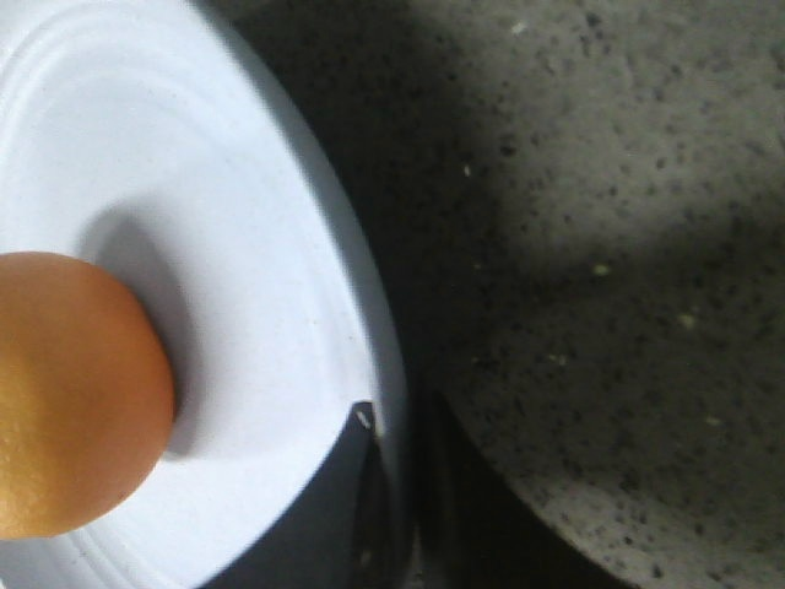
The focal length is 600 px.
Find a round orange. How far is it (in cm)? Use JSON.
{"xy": [86, 373], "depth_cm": 14.1}
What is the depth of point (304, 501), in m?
0.078
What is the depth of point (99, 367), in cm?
14.3
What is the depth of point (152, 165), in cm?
15.6
